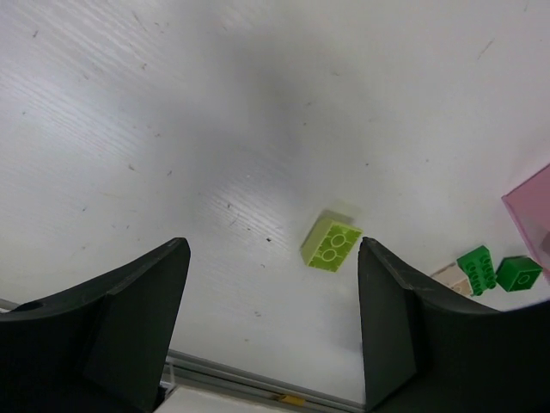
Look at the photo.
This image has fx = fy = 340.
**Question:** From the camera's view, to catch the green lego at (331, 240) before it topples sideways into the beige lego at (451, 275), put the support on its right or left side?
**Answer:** Right.

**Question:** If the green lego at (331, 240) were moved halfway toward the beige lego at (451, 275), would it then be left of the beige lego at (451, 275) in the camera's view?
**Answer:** Yes.

